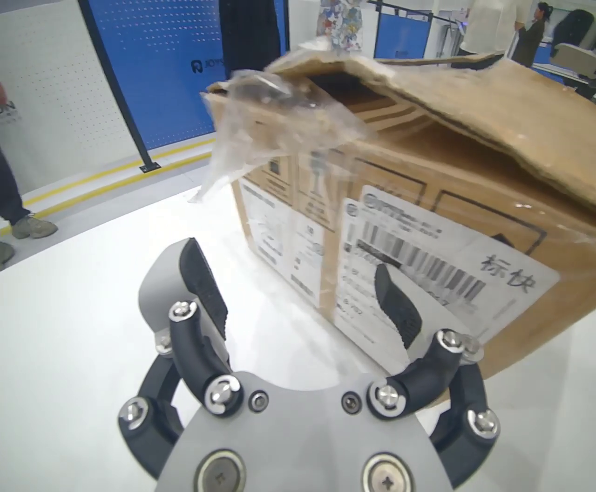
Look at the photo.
Input: Checking: how far is pixel [374, 44] from my camera right now? (Unit: millimetres) Answer in a sentence.
Output: The estimated depth of pixel [374, 44] from the camera is 2577 millimeters.
Input: Ranking pixel [292, 377] and pixel [161, 291] by distance from the camera, which comes out farther? Answer in a sentence.
Output: In terms of distance to the camera, between pixel [292, 377] and pixel [161, 291] the larger belongs to pixel [292, 377].
Input: What distance is pixel [115, 474] from the camera at? (Unit: millimetres) Answer in a sentence.
Output: Pixel [115, 474] appears at a camera distance of 133 millimeters.
Input: I'm wondering how far pixel [292, 377] is from pixel [213, 223]. (Unit: millimetres) Answer in a sentence.
Output: The actual distance between pixel [213, 223] and pixel [292, 377] is close to 225 millimeters.
Input: Could you work out the distance between pixel [374, 44] and pixel [161, 291]? (Unit: millimetres) Answer in a sentence.
Output: Measured in 3D, the distance from pixel [374, 44] to pixel [161, 291] is 3641 millimeters.
Input: Depth comparison between pixel [91, 30] and pixel [213, 223]: which is farther? Answer in a sentence.
Output: Comparing pixel [91, 30] with pixel [213, 223], the object at greater depth is pixel [91, 30].
Input: What is the distance between the camera and pixel [134, 181]? (Unit: millimetres) Answer in a sentence.
Output: The camera sees pixel [134, 181] at a depth of 1579 millimeters.
